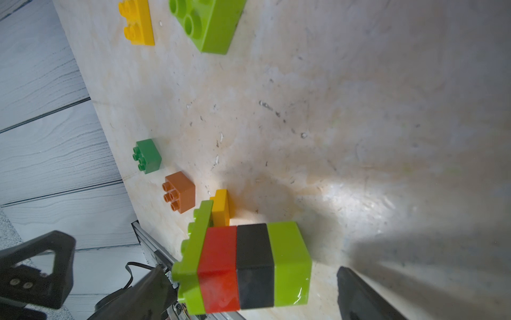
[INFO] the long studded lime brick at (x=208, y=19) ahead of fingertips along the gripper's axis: 4.4 centimetres
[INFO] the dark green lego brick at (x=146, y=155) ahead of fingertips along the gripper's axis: 15.1 centimetres
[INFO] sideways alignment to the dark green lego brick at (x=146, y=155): left 13.8 centimetres
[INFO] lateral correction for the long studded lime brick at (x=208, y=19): left
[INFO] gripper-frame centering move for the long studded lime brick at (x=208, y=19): left 2.2 centimetres, up 11.0 centimetres
